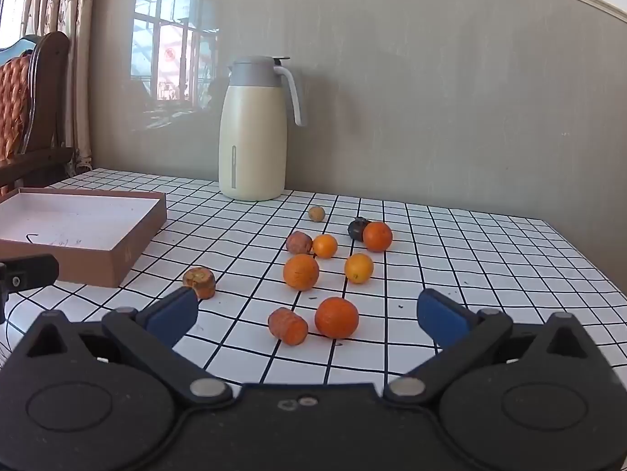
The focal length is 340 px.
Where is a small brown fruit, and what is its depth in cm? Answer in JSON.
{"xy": [298, 241], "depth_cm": 44.6}
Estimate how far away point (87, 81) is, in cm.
78.4
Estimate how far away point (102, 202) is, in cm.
51.0
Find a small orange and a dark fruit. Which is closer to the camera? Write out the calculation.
Small orange: pixel (358, 268), depth ≈ 38.5 cm
Dark fruit: pixel (356, 228), depth ≈ 50.6 cm
Compare the depths: 38.5 < 50.6
Closer to the camera: small orange
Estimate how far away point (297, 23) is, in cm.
66.5
